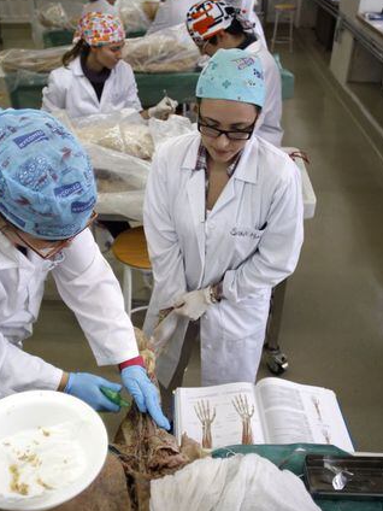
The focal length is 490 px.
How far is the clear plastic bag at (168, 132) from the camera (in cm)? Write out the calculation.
Opposite edges: (153, 144), (194, 124)
Physical size ≈ 25.5 cm
Apparent size = √((194 − 153)² + (144 − 124)²) = 46 px
Distance from the camera = focal length × physical size ÷ apparent size = 490 × 25.5 ÷ 46 = 271.6 cm
